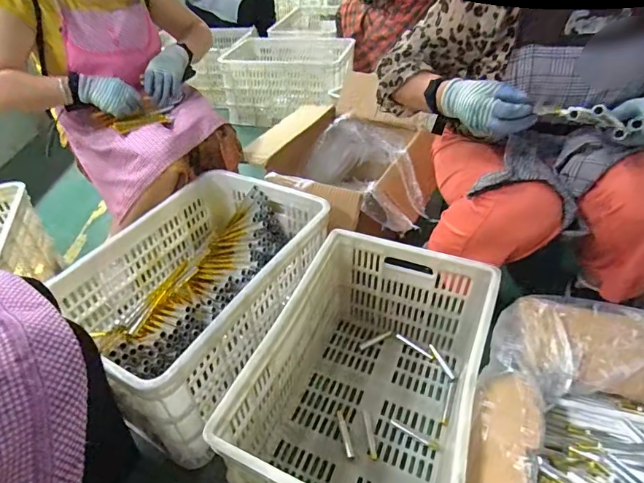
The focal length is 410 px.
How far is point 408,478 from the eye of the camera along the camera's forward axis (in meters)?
0.709

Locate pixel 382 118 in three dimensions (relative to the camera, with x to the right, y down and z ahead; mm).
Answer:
(168, -349, 1195)

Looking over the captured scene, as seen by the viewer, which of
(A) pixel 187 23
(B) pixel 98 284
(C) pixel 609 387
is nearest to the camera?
(C) pixel 609 387

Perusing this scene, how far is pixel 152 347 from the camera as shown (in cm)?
73.2

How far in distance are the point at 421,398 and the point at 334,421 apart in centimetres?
17.7

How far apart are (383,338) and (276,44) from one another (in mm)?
1372

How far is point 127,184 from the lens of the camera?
36.99 inches

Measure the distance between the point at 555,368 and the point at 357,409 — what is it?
369mm

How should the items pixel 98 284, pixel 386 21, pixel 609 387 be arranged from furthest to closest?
pixel 386 21 > pixel 98 284 > pixel 609 387

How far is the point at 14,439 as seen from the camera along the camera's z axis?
392mm

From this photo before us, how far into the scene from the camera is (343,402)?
0.809 m

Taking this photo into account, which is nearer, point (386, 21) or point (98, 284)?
point (98, 284)

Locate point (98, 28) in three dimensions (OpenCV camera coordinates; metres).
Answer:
(-0.507, -0.481, 0.894)

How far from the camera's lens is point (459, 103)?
0.691 meters

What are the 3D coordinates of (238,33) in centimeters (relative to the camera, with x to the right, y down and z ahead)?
(-39.8, -98.8, 193.7)

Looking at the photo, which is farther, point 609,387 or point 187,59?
point 187,59

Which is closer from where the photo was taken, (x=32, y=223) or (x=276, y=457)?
(x=276, y=457)

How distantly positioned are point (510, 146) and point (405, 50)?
0.263m

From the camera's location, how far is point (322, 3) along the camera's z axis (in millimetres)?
2405

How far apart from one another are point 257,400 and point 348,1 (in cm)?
160.0

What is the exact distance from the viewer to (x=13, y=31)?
32.93 inches

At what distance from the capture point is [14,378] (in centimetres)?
40.8

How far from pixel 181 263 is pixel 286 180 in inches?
12.69
